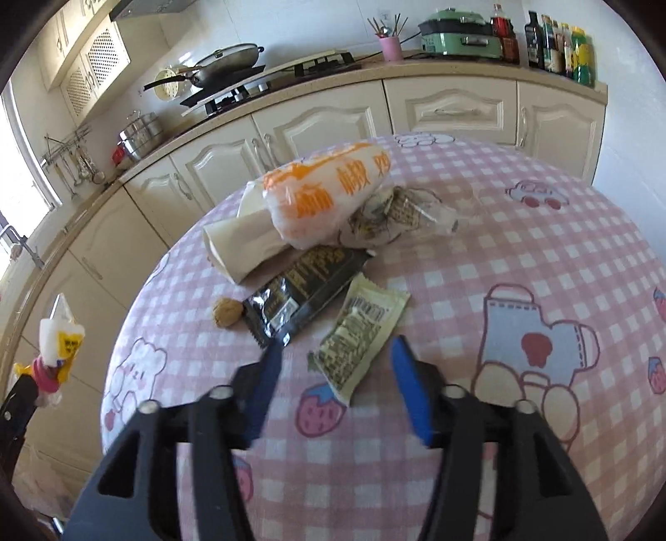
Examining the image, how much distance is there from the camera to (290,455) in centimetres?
10.8

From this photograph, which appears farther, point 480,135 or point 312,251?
point 480,135

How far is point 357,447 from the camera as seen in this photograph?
0.104 m

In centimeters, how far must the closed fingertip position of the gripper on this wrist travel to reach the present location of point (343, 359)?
0.8

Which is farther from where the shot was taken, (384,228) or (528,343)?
(384,228)

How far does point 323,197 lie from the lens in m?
0.148

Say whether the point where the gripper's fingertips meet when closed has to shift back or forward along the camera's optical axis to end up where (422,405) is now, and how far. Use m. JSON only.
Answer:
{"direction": "back", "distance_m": 0.057}

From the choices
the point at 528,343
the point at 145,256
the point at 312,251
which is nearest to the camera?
the point at 528,343

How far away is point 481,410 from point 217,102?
4.028 ft

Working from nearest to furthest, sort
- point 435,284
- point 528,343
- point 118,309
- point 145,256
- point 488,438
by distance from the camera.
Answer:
point 488,438 < point 528,343 < point 435,284 < point 118,309 < point 145,256

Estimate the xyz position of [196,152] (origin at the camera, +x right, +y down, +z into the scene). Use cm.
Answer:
(-50.9, -46.2, 75.4)

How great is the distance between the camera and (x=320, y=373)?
135 mm

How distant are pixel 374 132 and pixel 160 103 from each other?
139.0cm

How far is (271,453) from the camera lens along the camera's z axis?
0.110m

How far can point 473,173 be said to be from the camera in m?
0.218

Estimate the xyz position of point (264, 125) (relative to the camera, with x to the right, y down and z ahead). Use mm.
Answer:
(-220, -476, 674)

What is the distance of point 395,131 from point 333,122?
18.2 centimetres

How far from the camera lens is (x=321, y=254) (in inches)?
6.71

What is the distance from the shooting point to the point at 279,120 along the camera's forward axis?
2.159 ft

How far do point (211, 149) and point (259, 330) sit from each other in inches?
33.66

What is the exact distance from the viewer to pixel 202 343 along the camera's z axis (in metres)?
0.171

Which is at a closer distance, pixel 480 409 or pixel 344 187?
pixel 480 409

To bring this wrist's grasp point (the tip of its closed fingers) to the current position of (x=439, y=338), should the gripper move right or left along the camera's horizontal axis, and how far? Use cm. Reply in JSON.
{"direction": "right", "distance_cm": 5.5}

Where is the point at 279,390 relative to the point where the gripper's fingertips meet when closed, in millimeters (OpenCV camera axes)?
(-33, 27, 5)

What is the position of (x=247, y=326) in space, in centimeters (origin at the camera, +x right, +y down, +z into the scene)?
(-6.2, 3.3, 17.1)

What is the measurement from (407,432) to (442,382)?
1.63 inches

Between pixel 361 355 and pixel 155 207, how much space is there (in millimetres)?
1282
